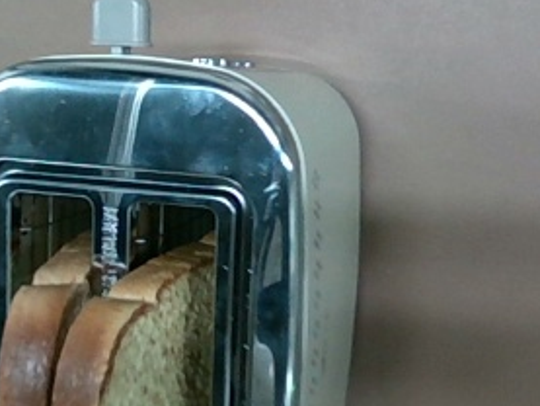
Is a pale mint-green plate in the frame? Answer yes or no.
No
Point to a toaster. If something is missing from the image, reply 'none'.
301,260
